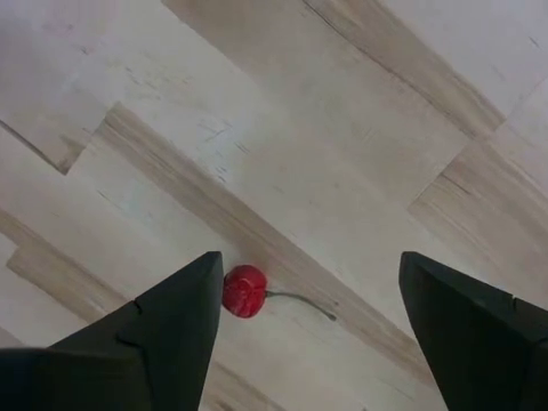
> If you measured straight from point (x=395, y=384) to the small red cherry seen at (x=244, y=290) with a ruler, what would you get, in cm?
About 9.3 centimetres.
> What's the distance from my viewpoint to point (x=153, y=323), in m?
0.065 metres.
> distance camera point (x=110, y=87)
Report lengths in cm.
Roughly 16.3 centimetres.
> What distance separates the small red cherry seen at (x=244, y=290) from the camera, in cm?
Maybe 16.0 centimetres.
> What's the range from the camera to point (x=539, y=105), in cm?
Depth: 15.1 centimetres.
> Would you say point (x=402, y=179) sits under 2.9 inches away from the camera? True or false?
False.
